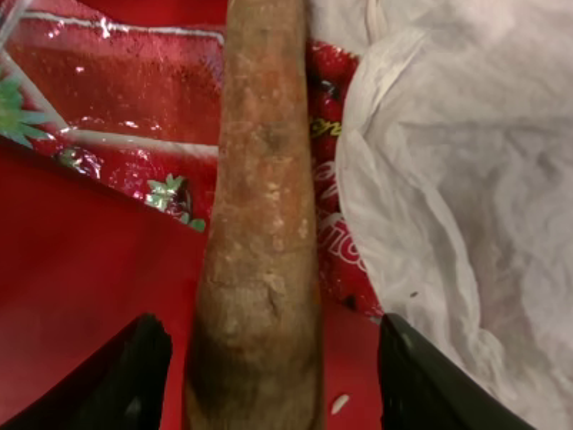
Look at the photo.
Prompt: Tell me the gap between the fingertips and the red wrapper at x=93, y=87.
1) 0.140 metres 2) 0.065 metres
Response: 2

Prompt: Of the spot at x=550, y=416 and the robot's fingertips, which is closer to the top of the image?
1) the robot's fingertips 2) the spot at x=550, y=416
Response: 1

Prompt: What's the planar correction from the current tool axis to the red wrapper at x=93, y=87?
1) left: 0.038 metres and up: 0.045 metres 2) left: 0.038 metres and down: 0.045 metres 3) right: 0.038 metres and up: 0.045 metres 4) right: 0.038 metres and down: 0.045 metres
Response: 1

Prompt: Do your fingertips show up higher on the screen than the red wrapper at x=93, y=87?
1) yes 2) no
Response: 2

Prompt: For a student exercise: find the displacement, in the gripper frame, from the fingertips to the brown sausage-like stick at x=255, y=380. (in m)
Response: left: 0.002 metres, down: 0.003 metres and back: 0.008 metres

